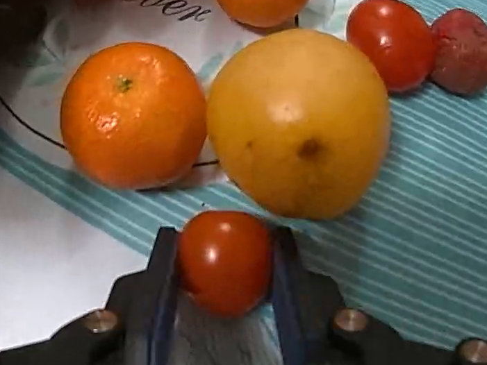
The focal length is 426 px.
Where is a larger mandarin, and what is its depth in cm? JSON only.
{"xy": [133, 115], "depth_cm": 11.2}
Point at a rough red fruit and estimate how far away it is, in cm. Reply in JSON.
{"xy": [465, 61], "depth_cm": 13.7}
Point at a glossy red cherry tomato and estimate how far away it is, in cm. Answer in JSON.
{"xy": [225, 271], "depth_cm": 10.5}
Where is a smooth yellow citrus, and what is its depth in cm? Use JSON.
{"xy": [297, 123], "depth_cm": 9.9}
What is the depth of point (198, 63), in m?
0.160
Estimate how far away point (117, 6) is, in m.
0.173
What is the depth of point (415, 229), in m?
0.132
